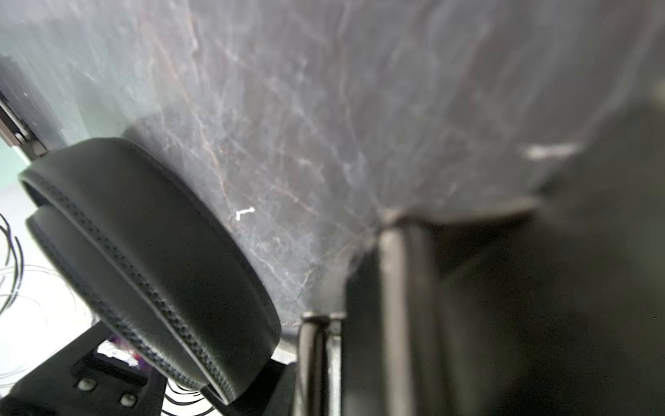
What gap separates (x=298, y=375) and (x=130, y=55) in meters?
0.09

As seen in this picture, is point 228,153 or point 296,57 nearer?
point 296,57

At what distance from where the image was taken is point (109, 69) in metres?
0.09

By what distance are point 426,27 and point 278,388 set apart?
85mm

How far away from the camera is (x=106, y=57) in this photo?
8.1cm

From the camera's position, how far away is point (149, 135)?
0.09 metres

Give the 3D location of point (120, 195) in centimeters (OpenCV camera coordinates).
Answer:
(-6.8, -0.4, 8.9)

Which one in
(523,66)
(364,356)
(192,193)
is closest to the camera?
(523,66)

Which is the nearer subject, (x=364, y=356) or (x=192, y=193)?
(x=364, y=356)

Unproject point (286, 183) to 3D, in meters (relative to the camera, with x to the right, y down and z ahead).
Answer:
(-0.011, -0.005, 0.066)

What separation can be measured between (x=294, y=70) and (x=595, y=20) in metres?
0.04

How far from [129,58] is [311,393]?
0.10 metres

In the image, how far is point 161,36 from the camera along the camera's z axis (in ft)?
0.20

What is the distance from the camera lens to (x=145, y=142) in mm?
97

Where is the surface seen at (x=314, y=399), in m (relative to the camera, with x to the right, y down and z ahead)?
(-0.005, 0.049, 0.073)

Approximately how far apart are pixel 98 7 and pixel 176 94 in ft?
0.09

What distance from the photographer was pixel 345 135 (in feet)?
0.17

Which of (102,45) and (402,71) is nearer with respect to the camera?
(402,71)

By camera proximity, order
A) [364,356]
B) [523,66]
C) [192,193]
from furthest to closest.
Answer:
[192,193] → [364,356] → [523,66]

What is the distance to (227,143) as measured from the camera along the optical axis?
2.68 inches

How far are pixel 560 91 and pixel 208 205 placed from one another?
0.10 meters

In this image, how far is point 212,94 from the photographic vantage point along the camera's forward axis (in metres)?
0.06

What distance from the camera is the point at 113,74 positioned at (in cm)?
8.5
